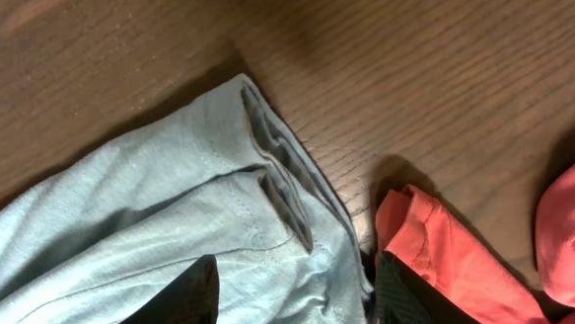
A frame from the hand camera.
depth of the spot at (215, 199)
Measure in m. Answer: ~0.147 m.
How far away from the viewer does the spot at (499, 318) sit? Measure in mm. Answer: ~181 mm.
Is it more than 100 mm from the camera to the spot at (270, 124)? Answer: Yes.
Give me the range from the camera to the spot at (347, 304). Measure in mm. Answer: ~166 mm.
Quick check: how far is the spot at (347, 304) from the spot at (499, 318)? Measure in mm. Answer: ~94 mm.
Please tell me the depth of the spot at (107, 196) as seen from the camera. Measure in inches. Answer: ~6.0 in.
